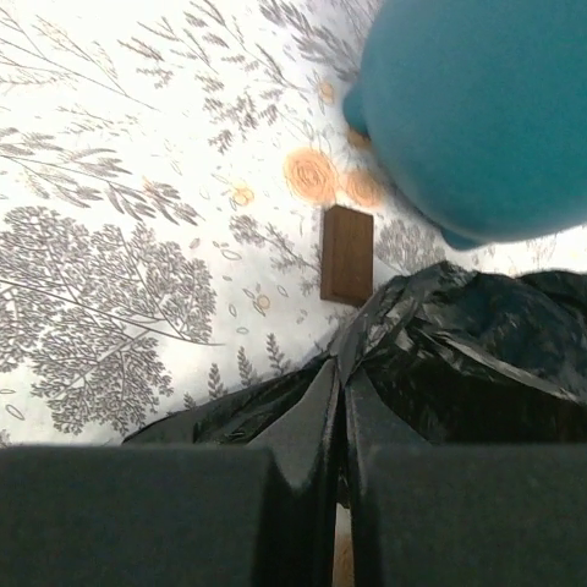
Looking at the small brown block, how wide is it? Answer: 3.2 cm
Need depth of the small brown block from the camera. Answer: 32.5 cm
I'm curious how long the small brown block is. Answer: 6.1 cm
